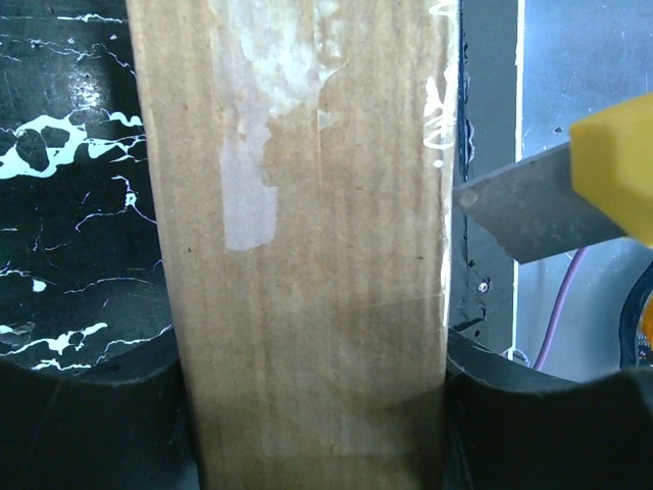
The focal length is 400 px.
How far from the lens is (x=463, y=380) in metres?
0.070

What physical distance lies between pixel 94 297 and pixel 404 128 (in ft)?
0.634

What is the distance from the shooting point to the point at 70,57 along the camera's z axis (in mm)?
173

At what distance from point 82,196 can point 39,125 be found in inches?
1.35

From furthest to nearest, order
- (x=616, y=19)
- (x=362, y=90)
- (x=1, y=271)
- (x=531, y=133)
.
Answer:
(x=616, y=19), (x=531, y=133), (x=1, y=271), (x=362, y=90)

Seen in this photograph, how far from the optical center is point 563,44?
1.077 feet

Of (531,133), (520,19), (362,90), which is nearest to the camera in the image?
(362,90)

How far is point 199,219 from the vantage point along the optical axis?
0.220 feet

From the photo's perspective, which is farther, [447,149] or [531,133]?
[531,133]

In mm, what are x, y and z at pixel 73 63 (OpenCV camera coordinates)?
(-112, -82, 174)

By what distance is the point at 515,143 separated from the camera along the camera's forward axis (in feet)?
1.060

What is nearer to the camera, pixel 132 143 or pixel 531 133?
pixel 132 143

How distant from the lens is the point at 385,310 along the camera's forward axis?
0.071 meters

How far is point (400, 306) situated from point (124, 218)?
0.568 feet

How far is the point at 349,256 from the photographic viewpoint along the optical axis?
6.8 centimetres

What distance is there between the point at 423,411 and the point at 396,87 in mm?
59

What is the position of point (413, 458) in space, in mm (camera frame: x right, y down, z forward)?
(17, 42, 80)

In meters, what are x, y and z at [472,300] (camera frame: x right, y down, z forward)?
(0.124, 0.044, 0.339)

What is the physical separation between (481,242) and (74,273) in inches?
11.21

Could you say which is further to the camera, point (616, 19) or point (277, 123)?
point (616, 19)

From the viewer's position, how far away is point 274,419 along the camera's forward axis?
77 mm

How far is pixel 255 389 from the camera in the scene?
0.246 feet
